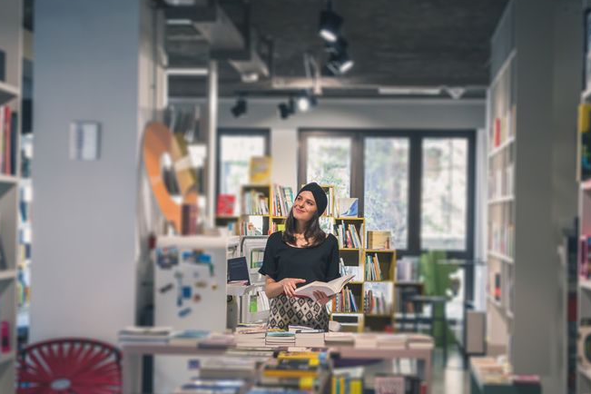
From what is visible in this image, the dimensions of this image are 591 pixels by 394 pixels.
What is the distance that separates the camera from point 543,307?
5541 millimetres

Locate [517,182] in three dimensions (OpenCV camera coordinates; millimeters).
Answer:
(1587, -107, 5534)

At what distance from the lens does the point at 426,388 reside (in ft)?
13.6

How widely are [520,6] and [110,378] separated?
396 centimetres

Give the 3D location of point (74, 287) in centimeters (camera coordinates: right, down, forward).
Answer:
(-163, 67, 573)

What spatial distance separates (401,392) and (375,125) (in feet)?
25.9

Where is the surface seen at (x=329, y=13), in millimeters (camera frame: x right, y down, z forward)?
(249, -1361, 5778)

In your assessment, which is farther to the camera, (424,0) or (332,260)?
(424,0)

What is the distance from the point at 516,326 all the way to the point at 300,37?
12.7 feet

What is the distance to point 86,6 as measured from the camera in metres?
5.75

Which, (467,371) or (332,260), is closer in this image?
(332,260)

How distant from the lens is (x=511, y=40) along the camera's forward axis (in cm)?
599

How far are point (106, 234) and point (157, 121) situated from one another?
1.05 meters

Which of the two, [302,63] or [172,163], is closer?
[172,163]

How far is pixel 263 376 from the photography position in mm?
2737

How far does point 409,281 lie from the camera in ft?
31.7

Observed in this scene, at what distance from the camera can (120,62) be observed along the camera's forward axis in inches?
226

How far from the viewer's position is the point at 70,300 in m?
5.73

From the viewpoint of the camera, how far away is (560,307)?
5521 mm

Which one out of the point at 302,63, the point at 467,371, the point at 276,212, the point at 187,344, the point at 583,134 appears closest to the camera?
the point at 276,212

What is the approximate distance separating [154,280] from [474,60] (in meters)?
4.95

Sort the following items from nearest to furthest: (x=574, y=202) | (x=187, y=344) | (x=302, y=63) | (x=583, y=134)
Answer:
(x=583, y=134), (x=187, y=344), (x=574, y=202), (x=302, y=63)

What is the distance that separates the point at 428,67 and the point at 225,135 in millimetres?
3834
